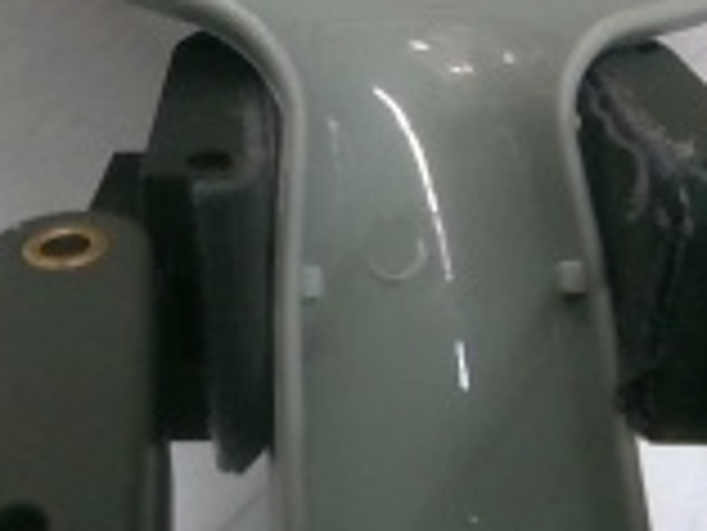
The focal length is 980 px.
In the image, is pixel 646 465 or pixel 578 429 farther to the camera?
pixel 646 465

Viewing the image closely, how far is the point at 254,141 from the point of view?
0.273ft

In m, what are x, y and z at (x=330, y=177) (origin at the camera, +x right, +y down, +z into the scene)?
(-0.002, -0.008, 0.092)

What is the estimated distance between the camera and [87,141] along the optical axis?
0.147m

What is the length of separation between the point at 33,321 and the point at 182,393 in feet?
0.059

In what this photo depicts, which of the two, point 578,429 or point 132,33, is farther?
point 132,33

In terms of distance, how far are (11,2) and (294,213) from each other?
0.090 meters

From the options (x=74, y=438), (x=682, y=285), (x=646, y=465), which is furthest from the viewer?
(x=646, y=465)

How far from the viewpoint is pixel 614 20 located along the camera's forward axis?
97 millimetres

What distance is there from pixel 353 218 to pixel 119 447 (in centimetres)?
3.8

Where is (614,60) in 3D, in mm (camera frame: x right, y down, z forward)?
(26, -20, 96)

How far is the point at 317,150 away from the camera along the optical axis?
9.3cm

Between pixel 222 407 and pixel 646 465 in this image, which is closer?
pixel 222 407

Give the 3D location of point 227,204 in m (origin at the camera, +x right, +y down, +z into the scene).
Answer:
(-0.010, -0.005, 0.077)

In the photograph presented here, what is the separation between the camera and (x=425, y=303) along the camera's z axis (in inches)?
3.45

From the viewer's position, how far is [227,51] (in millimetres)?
98

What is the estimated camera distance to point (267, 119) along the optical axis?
8.8 cm

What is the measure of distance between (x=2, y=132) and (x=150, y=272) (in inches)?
3.21

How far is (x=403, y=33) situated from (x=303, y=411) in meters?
0.040

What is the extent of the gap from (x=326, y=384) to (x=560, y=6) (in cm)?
5.0

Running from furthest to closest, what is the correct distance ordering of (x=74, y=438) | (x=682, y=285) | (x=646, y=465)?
(x=646, y=465) → (x=682, y=285) → (x=74, y=438)

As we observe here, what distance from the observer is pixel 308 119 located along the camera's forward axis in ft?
0.307

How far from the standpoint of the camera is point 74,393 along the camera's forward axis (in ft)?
0.203
